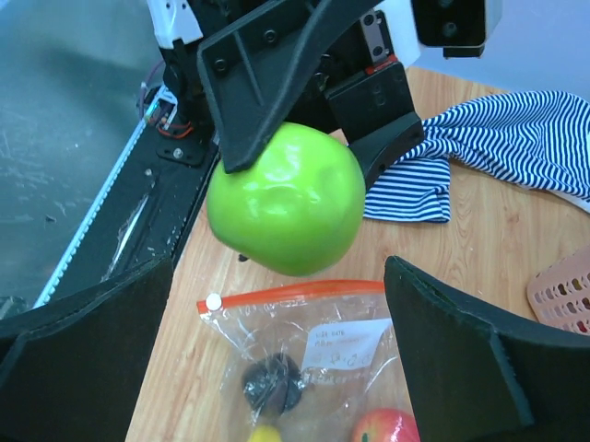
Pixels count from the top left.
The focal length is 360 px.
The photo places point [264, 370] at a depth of 36.5cm.
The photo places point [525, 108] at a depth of 62.3cm.
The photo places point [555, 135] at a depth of 63.4cm.
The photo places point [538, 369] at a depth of 5.8cm.
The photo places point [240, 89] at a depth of 17.7cm.
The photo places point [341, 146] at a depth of 16.7cm.
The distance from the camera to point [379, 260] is 50.3cm.
